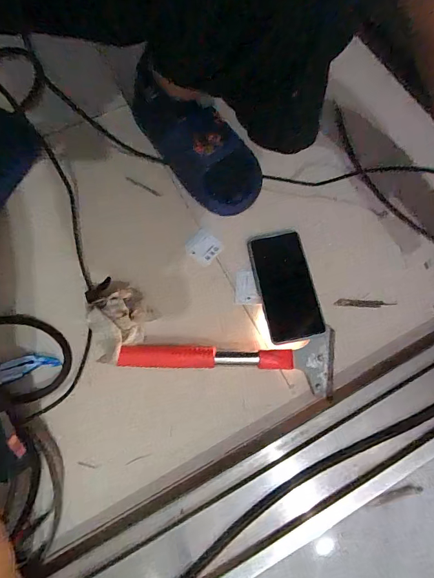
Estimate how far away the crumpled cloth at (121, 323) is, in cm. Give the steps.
Edges: (95, 359), (152, 309)
Physical size parallel to the image plane ~ 10.3 cm
Size in pixels = sqrt((152 - 95)**2 + (359 - 309)**2) = 76 px
Focal length ~ 370 px
Distance from the camera = focal length * physical size / size in pixels = 370 * 10.3 / 76 = 50.1 cm
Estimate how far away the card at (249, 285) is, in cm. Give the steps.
Edges: (247, 269), (247, 304)
Physical size parallel to the image plane ~ 5.2 cm
Size in pixels = 304 - 269 = 35 px
Distance from the camera = focal length * physical size / size in pixels = 370 * 5.2 / 35 = 55.0 cm
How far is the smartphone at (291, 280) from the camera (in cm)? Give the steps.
Edges: (271, 234), (300, 341)
Physical size parallel to the image plane ~ 16.1 cm
Size in pixels = sqrt((300 - 271)**2 + (341 - 234)**2) = 111 px
Distance from the camera = focal length * physical size / size in pixels = 370 * 16.1 / 111 = 53.7 cm
